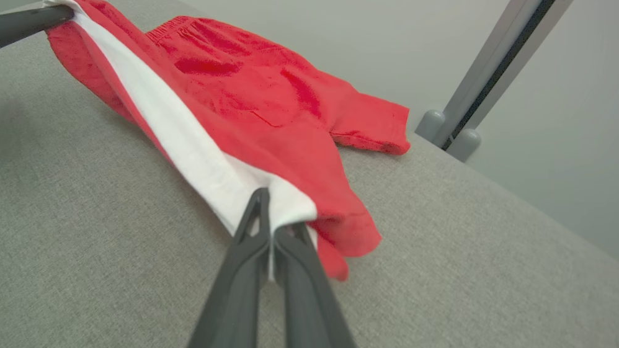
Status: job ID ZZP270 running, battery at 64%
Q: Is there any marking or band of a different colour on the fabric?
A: Yes, a broad white band runs along the side of the red fabric.
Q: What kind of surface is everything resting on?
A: It's resting on a flat grey surface with a fine, speckled texture.
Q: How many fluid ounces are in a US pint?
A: There are 16 US fluid ounces in a US pint.
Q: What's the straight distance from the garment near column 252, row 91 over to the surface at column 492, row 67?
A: About 41.7 cm
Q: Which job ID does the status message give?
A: ZZP270
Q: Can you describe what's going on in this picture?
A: A dark gripper in the foreground is pinching a red and white piece of clothing, while another dark tool at the upper left holds up a different part of it. The rest of the cloth lies crumpled on a grey surface, with a pale wall or panel behind it.
